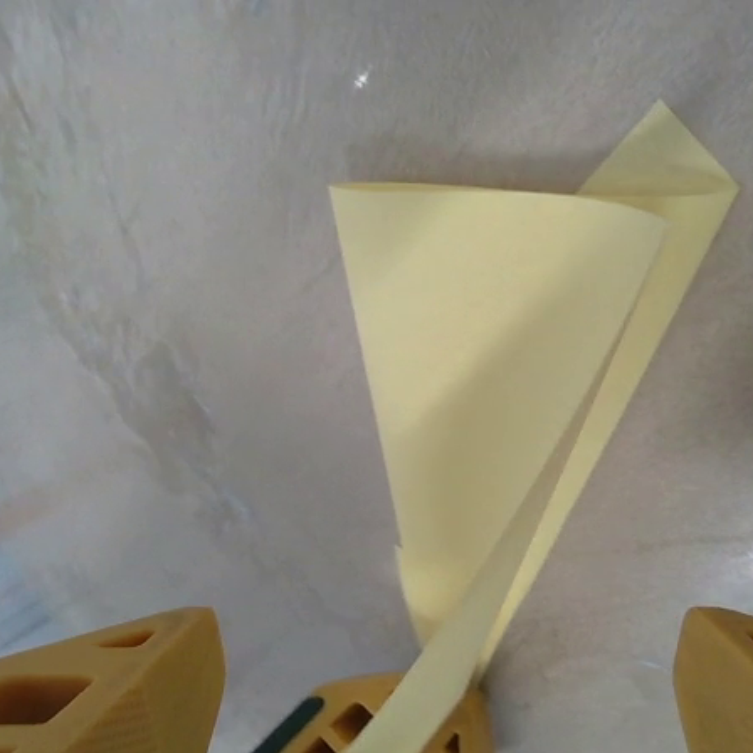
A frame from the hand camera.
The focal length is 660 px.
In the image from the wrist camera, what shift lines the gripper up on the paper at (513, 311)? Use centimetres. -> right 1.2, then up 3.0
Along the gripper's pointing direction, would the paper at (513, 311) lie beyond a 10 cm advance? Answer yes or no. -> No.
